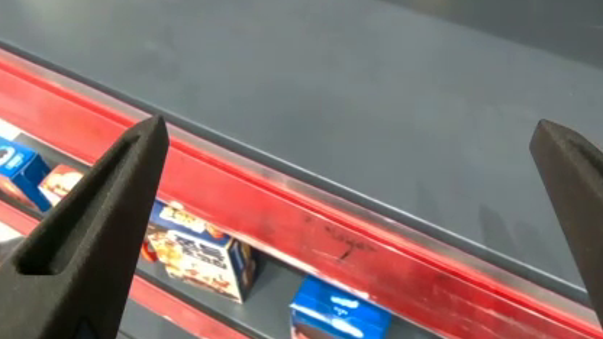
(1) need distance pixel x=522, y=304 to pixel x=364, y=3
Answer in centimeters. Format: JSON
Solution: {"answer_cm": 21.2}
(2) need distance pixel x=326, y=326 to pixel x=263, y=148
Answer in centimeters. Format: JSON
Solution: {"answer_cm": 29.7}
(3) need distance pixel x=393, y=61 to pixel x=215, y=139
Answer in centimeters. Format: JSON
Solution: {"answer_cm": 11.9}
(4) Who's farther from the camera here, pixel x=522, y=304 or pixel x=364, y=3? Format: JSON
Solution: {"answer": "pixel x=364, y=3"}
